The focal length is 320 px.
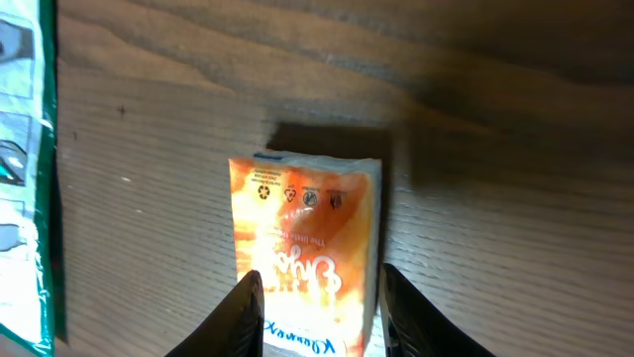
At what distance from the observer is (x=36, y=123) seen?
167 millimetres

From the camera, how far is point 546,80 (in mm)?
100

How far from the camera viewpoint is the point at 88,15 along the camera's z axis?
149 mm

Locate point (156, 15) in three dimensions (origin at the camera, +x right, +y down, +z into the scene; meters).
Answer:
(-0.068, -0.070, 0.138)

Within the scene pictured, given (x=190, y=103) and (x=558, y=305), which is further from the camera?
(x=190, y=103)

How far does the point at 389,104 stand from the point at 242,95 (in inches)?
2.38

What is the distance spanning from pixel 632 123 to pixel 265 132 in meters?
0.122

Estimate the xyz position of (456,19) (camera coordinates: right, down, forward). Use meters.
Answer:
(0.046, -0.051, 0.103)

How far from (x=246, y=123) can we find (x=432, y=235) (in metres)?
0.087

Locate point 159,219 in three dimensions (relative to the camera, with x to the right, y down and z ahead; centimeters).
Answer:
(-7.9, 2.2, 16.5)

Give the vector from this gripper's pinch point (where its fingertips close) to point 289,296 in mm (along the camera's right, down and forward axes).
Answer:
(-8, 6, 15)

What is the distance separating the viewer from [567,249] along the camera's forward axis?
0.109 m

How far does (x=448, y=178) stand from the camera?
0.379 feet

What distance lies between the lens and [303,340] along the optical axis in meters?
0.113

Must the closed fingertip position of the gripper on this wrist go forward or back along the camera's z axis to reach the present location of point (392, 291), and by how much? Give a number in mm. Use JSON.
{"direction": "back", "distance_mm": 17}

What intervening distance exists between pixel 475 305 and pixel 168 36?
168 millimetres

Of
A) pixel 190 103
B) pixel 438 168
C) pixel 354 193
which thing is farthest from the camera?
pixel 190 103

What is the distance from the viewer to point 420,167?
118 mm

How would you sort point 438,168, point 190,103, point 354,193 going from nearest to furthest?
1. point 354,193
2. point 438,168
3. point 190,103

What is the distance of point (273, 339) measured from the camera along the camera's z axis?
0.384 feet

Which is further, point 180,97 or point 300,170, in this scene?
point 180,97

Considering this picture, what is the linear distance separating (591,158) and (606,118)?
0.012 metres

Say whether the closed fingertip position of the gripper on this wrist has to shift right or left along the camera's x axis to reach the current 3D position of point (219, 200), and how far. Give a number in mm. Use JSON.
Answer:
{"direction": "left", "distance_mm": 44}

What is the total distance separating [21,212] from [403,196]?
8.01 inches

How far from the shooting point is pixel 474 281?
12.1 cm

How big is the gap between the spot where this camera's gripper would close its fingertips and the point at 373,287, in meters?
0.030
